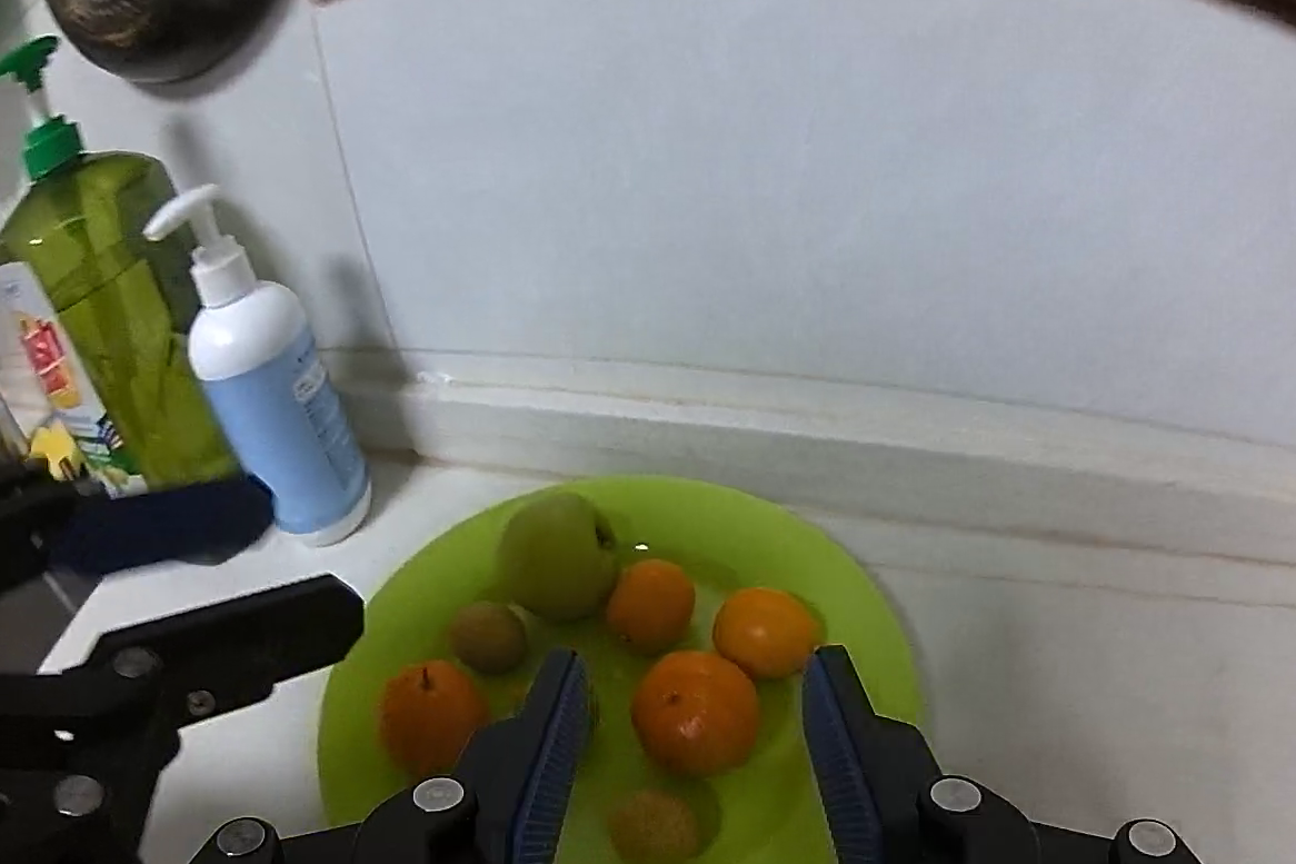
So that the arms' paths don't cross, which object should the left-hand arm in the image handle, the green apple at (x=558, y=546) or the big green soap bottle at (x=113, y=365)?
the big green soap bottle
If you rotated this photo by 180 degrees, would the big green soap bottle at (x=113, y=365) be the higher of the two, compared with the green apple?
no
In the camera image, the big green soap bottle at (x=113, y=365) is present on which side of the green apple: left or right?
left
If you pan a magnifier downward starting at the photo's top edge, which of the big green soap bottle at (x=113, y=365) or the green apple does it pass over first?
the big green soap bottle
